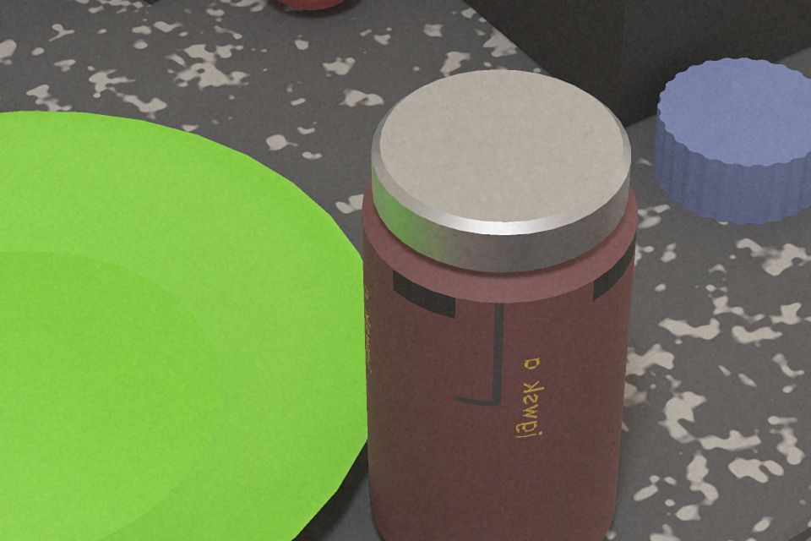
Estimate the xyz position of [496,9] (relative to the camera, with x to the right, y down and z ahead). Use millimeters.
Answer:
(30, -87, 762)

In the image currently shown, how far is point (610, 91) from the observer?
2.361 ft

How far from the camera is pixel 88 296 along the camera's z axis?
2.182ft

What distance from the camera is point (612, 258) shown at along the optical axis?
523 mm

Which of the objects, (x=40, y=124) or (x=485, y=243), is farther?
(x=40, y=124)

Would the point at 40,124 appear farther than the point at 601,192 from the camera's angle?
Yes

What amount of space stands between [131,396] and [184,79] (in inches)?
5.94

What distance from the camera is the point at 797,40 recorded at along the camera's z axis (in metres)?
0.75

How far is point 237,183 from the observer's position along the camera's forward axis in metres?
0.68

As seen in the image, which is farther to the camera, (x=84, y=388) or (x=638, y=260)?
(x=638, y=260)

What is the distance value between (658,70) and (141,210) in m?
0.17

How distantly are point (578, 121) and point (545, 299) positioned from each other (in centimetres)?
4.5

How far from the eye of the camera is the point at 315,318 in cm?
64.2

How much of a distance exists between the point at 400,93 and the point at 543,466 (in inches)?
8.67

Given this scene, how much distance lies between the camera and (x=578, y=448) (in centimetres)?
55.4

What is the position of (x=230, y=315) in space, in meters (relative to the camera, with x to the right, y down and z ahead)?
(-0.050, 0.013, 0.654)

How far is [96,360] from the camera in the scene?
2.117 ft
